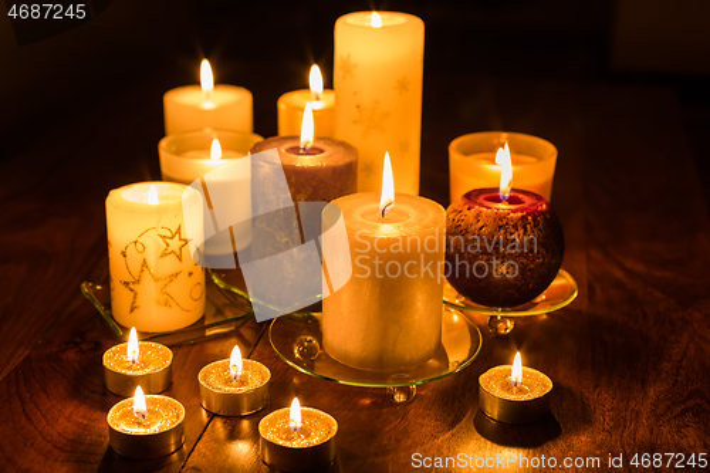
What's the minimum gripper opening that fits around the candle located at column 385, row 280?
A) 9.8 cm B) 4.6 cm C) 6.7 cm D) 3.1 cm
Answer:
C
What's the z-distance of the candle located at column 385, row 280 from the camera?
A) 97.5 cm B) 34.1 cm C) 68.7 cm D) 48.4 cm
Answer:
C
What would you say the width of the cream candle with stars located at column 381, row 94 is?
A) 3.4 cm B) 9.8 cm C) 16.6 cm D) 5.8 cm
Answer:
D
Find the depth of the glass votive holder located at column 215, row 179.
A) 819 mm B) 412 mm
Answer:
A
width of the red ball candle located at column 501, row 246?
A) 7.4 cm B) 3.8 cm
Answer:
A
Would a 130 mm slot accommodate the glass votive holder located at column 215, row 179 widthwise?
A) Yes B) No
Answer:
A
